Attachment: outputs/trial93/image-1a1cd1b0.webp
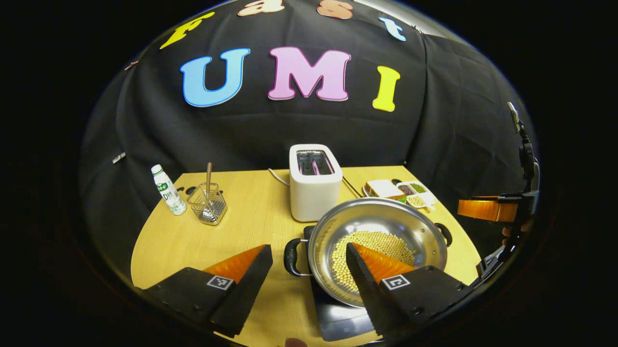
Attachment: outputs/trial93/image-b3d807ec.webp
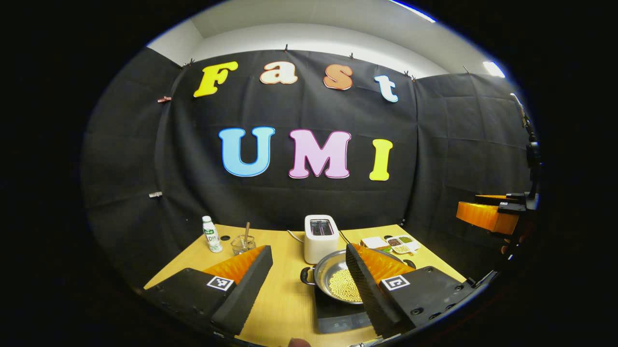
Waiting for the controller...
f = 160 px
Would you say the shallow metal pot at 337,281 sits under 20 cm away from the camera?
No.

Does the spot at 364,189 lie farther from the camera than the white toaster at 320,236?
Yes.

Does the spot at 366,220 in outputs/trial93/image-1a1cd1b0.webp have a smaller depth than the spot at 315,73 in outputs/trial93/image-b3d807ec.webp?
Yes.

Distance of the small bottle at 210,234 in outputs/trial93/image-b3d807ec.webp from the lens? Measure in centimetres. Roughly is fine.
52 cm.

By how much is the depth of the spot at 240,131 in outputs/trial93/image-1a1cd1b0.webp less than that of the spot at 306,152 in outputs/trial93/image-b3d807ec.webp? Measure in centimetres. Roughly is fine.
25 cm.

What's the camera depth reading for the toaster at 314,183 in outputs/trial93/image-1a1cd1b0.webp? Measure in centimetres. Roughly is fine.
33 cm.

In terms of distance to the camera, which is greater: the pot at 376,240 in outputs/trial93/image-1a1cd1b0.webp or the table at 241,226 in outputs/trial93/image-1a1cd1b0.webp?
The table.

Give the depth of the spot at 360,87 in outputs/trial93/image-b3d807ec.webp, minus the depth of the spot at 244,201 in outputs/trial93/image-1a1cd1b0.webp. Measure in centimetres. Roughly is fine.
36 cm.

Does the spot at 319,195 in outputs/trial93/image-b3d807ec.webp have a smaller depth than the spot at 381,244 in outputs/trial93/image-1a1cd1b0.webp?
No.

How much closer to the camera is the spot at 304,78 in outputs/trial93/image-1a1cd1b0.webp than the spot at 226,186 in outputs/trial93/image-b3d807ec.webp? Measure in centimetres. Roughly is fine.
33 cm.

